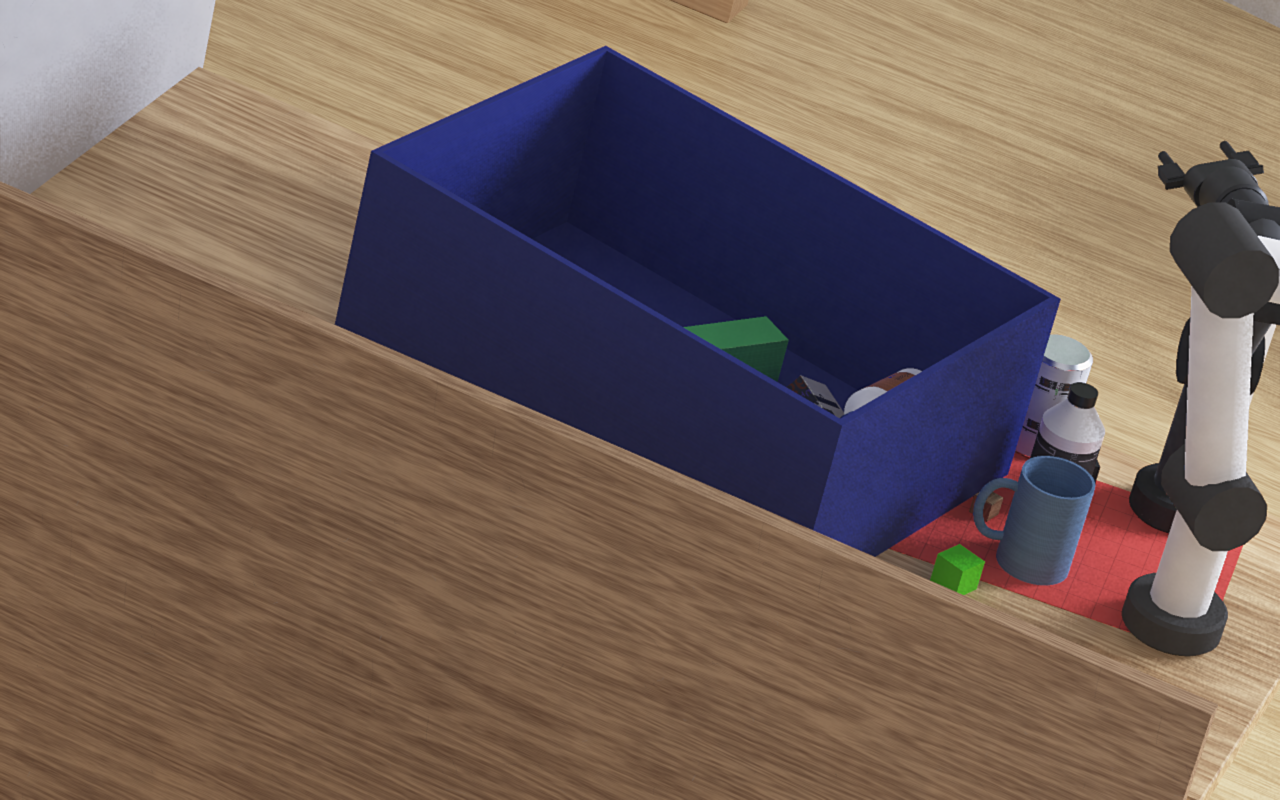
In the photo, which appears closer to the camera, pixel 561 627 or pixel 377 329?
pixel 561 627

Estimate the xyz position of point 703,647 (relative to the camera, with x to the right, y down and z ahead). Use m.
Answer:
(0.060, 0.234, 4.639)

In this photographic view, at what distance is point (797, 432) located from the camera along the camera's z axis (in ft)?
15.60

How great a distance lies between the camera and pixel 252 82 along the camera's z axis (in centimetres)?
713.6

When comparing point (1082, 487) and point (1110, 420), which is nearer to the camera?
point (1082, 487)

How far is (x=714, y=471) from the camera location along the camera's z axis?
483.6cm

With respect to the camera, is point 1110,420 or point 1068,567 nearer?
point 1068,567

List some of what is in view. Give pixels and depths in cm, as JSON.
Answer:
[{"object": "mug", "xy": [1040, 519], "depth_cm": 492.5}]

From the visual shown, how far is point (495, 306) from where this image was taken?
4940mm

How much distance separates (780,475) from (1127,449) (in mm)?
2074

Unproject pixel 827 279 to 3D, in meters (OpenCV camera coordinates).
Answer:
(0.198, -0.127, 5.180)

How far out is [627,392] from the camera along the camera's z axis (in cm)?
487.1

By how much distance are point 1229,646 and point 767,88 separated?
264.1cm

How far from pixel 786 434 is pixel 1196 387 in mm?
401

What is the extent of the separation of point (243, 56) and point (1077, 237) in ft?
4.14

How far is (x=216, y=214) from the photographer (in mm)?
5237

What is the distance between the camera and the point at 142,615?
4.91 m

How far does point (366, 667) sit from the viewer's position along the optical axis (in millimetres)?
4816
